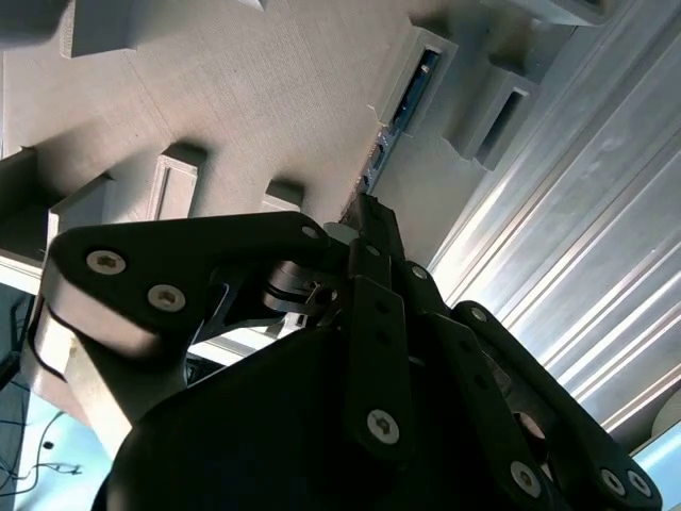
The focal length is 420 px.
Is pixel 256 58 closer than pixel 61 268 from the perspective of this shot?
No

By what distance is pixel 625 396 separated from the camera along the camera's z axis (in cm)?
27.4

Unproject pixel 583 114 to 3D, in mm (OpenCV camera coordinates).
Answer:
(107, -61, 183)

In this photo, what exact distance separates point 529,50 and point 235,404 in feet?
0.564

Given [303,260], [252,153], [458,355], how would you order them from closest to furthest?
[458,355]
[303,260]
[252,153]

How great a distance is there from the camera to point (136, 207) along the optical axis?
205 millimetres

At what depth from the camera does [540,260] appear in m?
0.222

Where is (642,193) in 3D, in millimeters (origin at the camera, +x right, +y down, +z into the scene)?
(146, -28, 201)

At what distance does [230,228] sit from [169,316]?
3.6cm

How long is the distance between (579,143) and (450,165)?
59 mm

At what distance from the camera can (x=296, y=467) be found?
0.062m

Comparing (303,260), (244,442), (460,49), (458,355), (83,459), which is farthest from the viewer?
(83,459)

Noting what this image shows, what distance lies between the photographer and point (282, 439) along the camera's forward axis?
65 millimetres

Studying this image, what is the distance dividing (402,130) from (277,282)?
0.264ft

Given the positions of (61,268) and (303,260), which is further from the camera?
(303,260)

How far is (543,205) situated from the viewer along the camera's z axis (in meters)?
0.206

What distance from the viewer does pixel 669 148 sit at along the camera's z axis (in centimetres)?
19.0

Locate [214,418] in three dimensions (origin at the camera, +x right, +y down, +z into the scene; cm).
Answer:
(-1.9, 2.5, 6.3)

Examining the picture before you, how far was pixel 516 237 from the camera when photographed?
0.708ft

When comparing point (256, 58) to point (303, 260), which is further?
point (256, 58)

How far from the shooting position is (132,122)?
0.184 metres

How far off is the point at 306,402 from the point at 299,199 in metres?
0.133

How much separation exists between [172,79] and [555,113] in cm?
16.5
